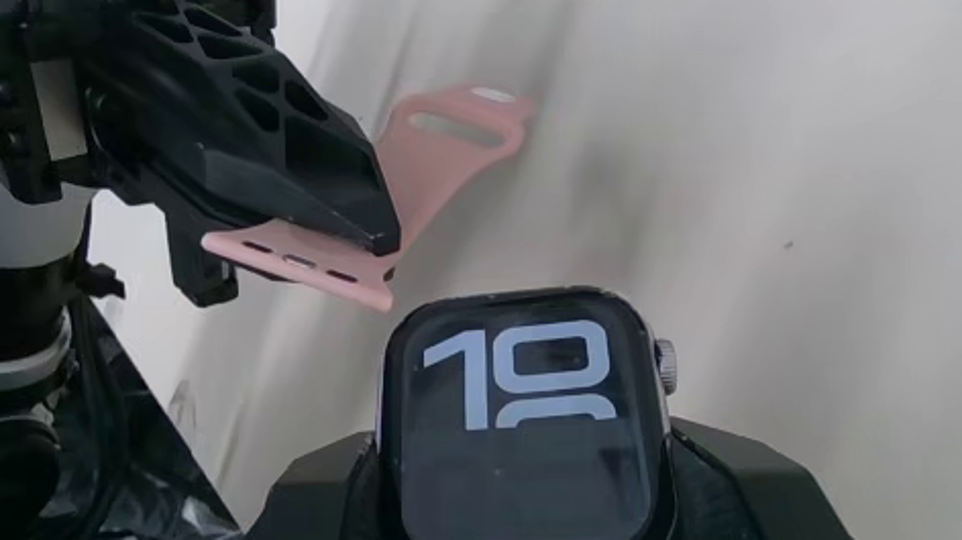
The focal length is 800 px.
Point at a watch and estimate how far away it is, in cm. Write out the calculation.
Pixel: (528, 443)
Edge pixels: (379, 455), (670, 437)
Span in the image = √((670 − 379)² + (455 − 437)²) = 292 px
Real span ≈ 3.4 cm
Distance from the camera = focal length × real span / span in the image = 800 × 3.4 / 292 = 9.3 cm
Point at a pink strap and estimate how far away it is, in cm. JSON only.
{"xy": [418, 182], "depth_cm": 14.2}
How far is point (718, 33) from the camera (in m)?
0.183
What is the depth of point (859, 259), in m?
0.145
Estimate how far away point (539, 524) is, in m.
0.085
